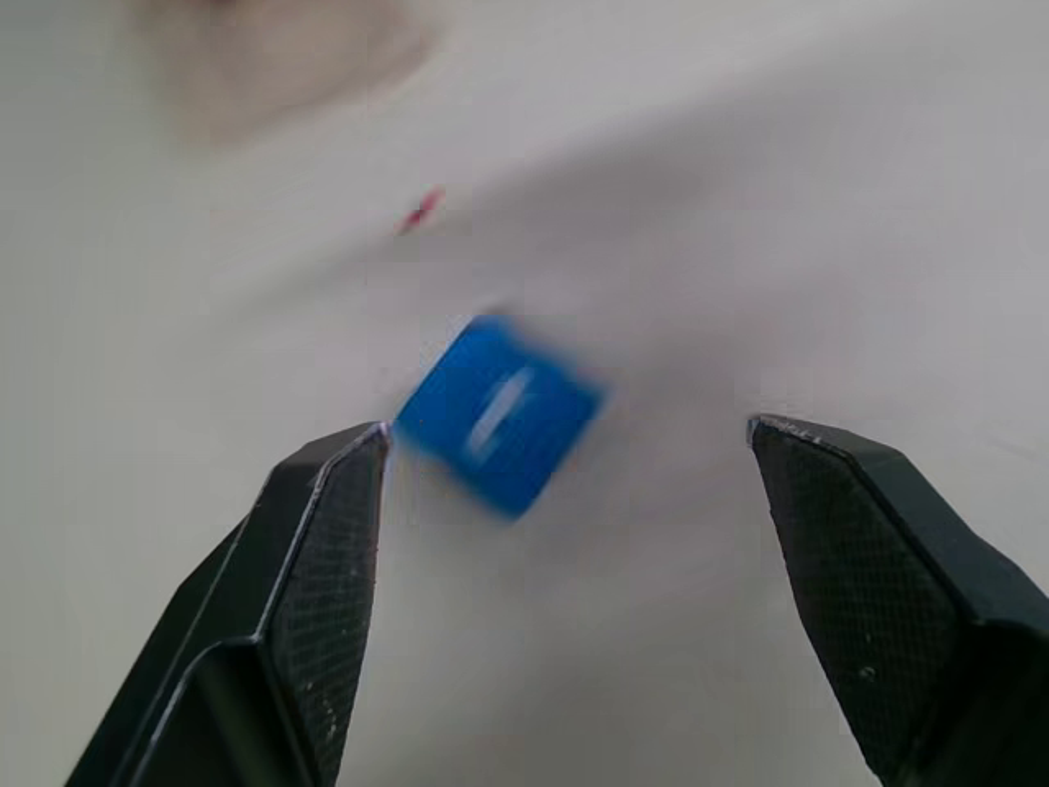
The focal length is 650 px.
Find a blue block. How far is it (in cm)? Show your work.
Pixel: (500, 409)
Edges: (437, 364), (561, 459)
Size in the image = sqrt((561 - 437)**2 + (459 - 364)**2) = 156 px
Real size ~ 3.2 cm
Depth = focal length * real size / size in the image = 650 * 3.2 / 156 = 13.3 cm
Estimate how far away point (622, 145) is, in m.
0.15
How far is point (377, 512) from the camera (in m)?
0.09
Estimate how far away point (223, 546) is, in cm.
6.5
